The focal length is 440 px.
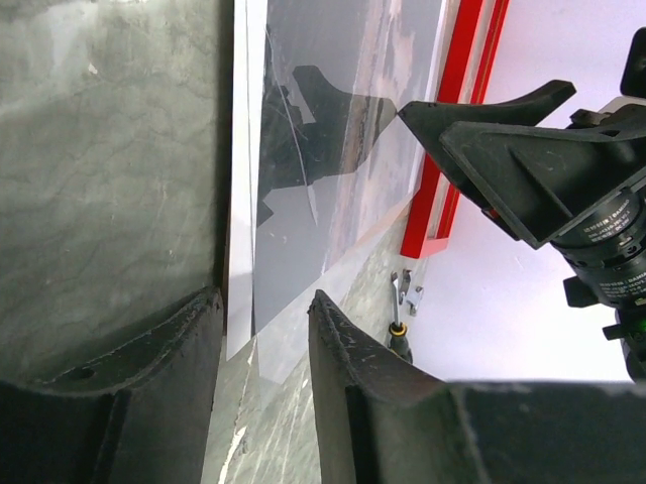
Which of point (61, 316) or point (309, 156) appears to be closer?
point (61, 316)

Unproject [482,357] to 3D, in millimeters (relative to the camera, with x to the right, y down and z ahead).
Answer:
(269, 197, 765)

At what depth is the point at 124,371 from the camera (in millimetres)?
74

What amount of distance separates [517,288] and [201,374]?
731 mm

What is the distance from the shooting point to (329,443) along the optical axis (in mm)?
82

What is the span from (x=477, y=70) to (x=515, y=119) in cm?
50.3

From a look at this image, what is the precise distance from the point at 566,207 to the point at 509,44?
0.638 m

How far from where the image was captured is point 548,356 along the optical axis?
2.398ft

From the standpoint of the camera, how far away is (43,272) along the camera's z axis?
8.5 centimetres

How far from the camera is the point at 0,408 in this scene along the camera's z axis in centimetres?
3.5

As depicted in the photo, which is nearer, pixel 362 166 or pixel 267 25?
pixel 267 25

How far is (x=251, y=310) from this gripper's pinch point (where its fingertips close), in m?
0.032

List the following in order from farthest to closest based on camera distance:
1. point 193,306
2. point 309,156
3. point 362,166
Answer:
point 362,166 > point 309,156 > point 193,306

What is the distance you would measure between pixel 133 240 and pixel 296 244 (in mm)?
99

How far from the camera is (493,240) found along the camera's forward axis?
0.762m

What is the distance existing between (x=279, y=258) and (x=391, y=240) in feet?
0.800

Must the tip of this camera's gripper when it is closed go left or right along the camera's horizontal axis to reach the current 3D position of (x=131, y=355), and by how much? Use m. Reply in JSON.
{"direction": "left", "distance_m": 0.018}

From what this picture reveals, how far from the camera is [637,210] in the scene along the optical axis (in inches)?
11.10

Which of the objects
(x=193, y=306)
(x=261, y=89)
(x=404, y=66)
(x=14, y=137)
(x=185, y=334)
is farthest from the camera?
(x=404, y=66)

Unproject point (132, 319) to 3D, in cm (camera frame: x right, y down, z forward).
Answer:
(-5.2, 2.1, 11.4)

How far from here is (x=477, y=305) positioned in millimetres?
769

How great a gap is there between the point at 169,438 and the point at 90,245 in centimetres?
4.6

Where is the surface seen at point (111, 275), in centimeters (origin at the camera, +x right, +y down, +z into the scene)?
(-5.2, 0.8, 10.3)

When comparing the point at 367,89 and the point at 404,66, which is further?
the point at 404,66

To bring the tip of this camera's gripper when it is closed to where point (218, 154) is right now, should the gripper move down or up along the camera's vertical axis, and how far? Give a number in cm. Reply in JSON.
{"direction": "up", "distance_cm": 4.5}

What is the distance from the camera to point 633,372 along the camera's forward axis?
1.067 feet

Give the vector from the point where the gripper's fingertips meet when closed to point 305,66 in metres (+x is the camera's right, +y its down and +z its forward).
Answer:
(0.013, -0.084, 0.014)
